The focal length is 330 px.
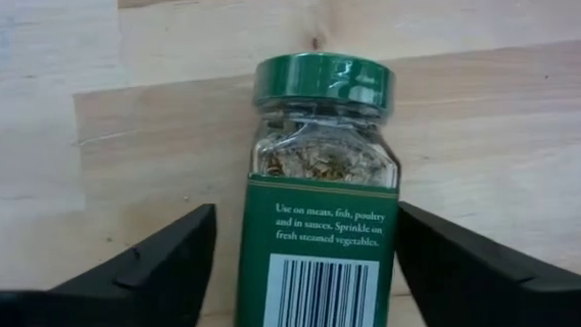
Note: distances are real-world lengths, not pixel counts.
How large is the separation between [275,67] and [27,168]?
0.335ft

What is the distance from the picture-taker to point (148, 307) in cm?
6.1

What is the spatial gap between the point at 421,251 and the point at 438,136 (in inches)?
2.12

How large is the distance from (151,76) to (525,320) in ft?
0.424

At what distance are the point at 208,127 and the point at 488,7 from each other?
120mm

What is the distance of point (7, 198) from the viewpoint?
0.118 metres

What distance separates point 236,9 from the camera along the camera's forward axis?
0.126 metres

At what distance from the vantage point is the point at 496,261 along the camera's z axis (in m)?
0.071

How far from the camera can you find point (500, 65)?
0.135 meters

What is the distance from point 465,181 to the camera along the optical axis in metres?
0.133

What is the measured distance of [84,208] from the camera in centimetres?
12.1

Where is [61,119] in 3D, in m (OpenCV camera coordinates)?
(-0.085, -0.017, 0.120)

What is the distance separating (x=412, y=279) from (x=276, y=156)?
0.192 ft

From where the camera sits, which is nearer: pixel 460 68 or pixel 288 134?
pixel 288 134

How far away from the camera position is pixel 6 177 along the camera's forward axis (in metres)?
0.118

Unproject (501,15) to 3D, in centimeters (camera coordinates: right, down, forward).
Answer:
(8.4, -5.9, 13.5)

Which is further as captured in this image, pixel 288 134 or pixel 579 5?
pixel 579 5

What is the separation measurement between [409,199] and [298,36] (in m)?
0.076

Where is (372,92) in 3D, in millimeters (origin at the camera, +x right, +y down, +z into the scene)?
(21, -19, 88)

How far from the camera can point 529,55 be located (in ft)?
0.445

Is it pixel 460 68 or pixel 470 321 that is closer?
pixel 470 321
